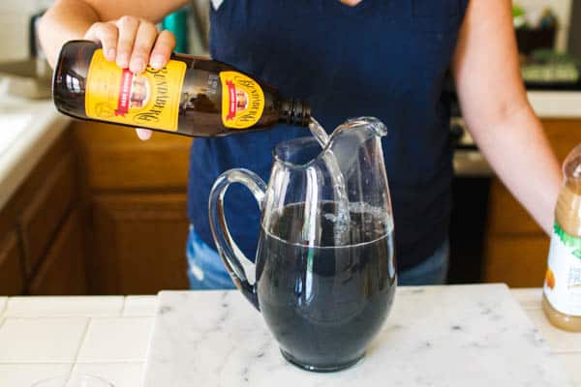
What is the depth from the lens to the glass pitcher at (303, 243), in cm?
58.9
